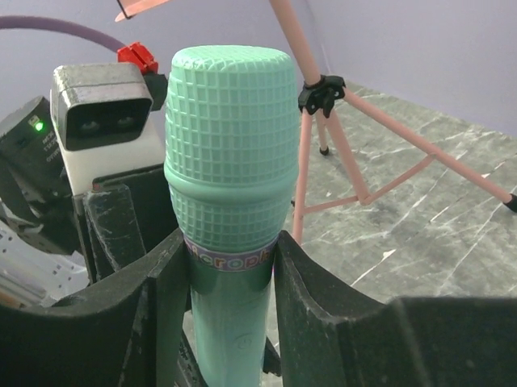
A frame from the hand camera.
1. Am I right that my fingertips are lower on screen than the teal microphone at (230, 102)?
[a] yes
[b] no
a
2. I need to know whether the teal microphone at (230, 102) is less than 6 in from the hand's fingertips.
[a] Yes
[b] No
a
